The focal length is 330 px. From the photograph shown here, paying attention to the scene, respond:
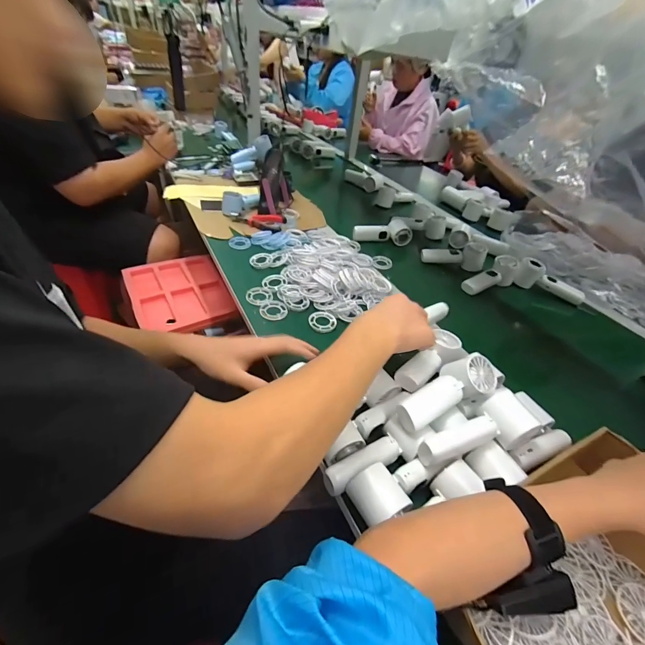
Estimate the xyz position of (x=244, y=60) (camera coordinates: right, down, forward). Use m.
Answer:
(-0.266, -0.893, 1.141)

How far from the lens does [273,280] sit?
72.2 cm

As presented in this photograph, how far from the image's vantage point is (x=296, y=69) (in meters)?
2.105

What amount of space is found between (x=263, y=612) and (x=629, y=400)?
748mm

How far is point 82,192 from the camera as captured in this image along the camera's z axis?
1024 mm

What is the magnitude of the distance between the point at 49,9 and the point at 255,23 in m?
0.998

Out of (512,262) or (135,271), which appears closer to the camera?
(512,262)

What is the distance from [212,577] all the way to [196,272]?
0.831 meters

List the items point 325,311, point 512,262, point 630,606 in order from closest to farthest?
1. point 630,606
2. point 325,311
3. point 512,262

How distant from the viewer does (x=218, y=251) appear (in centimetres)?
81.2

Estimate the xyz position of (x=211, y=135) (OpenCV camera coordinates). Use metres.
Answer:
(-0.523, -0.878, 1.575)

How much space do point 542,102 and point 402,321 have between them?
28.1cm

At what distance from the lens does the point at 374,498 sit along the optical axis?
373mm

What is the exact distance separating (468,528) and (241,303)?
510 mm

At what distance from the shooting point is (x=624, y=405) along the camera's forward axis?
639 mm

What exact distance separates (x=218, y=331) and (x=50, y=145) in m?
0.703

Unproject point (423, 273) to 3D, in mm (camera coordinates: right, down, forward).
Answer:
(280, -137, 931)

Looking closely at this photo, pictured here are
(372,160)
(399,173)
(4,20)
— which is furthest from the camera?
(399,173)

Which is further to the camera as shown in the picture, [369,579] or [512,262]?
[512,262]

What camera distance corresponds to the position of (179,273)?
3.550 ft

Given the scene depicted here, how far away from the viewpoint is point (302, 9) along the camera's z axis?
90.9cm

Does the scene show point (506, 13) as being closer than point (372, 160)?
Yes

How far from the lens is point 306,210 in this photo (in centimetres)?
100.3
